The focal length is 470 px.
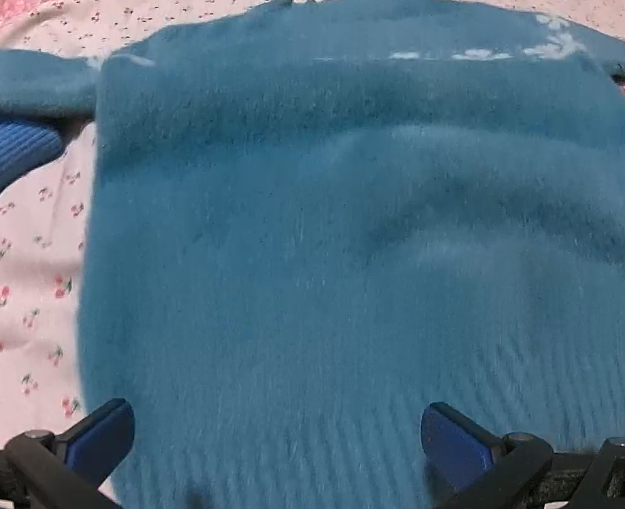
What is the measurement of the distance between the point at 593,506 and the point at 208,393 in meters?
0.18

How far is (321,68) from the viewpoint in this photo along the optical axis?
1.051 feet

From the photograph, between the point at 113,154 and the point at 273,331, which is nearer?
the point at 273,331

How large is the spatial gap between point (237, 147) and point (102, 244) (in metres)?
0.10

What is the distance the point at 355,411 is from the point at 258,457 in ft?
0.16

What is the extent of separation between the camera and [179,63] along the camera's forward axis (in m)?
0.32

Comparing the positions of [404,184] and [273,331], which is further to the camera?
[404,184]

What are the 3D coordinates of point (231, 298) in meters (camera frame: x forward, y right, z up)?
(0.236, -0.042, -0.023)

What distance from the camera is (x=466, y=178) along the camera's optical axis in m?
0.27

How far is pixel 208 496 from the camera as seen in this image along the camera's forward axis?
0.18 m

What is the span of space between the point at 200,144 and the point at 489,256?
0.607 feet

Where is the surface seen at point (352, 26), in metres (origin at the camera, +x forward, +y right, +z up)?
(0.398, 0.040, 0.213)

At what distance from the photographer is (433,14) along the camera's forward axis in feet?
1.40

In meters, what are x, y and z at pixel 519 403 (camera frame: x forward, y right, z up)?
(0.187, 0.094, -0.064)

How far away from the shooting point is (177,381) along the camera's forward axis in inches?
8.24

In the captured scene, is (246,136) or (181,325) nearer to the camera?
(181,325)

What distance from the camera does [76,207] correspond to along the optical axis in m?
0.29

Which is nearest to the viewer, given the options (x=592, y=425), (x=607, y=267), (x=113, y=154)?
(x=592, y=425)

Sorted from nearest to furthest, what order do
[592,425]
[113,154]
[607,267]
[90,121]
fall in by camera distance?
[592,425] < [607,267] < [113,154] < [90,121]

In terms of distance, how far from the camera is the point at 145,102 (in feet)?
0.94

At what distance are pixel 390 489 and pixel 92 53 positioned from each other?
50.6 centimetres

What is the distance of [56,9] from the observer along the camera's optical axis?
20.26 inches

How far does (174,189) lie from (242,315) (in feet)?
0.32
